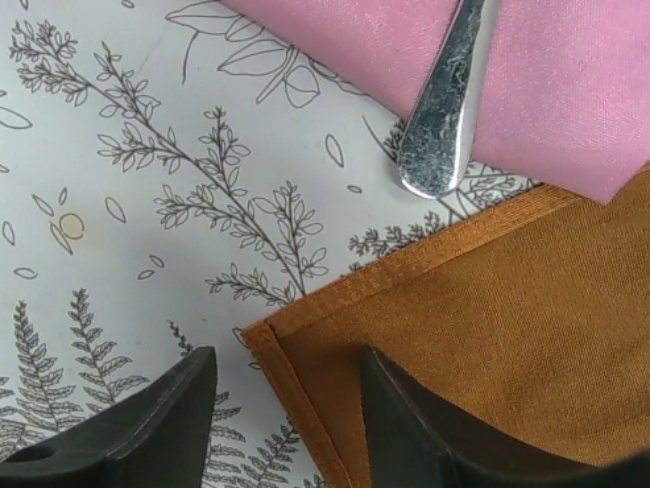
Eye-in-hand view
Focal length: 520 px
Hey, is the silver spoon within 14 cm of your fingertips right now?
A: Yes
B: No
A: Yes
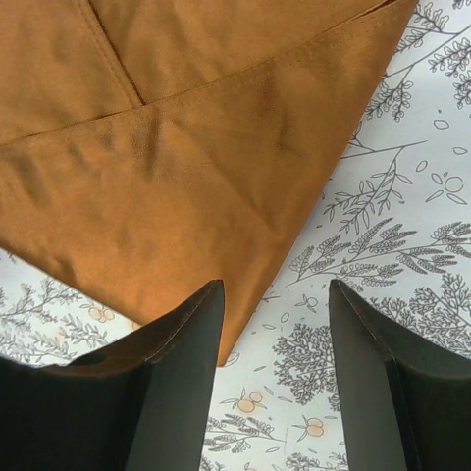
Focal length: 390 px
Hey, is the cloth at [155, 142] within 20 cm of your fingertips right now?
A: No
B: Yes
B: Yes
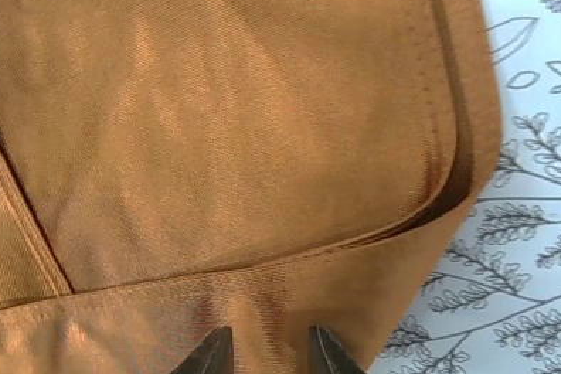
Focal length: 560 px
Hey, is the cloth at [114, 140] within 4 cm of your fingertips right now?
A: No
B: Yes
A: No
